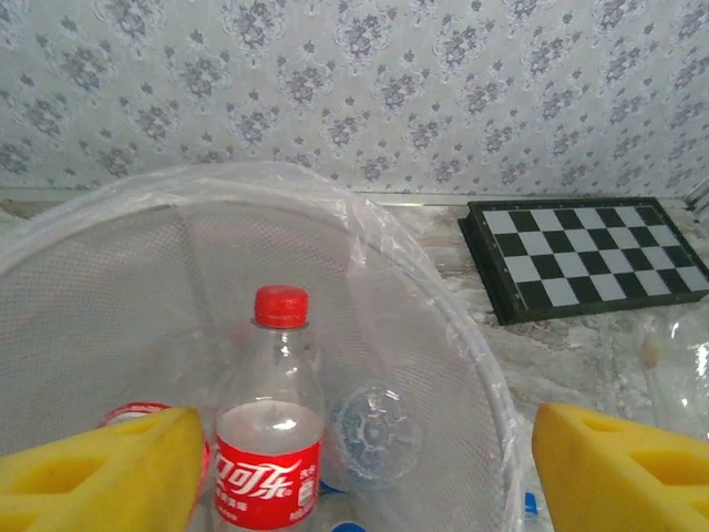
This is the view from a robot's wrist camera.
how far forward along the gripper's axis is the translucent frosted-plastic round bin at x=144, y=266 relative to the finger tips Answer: about 15.1 centimetres
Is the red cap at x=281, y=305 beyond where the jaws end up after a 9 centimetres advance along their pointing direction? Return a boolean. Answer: true
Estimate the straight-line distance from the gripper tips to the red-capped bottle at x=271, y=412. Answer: about 15.6 centimetres
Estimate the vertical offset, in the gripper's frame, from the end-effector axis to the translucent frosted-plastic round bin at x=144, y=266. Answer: down 3.4 centimetres
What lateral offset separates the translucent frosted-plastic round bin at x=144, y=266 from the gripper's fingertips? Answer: left 12.5 centimetres
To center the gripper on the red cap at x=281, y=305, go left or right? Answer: left
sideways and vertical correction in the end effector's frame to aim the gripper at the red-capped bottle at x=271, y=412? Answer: left 5.0 centimetres / down 10.0 centimetres
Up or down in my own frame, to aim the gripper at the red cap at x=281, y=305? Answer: down
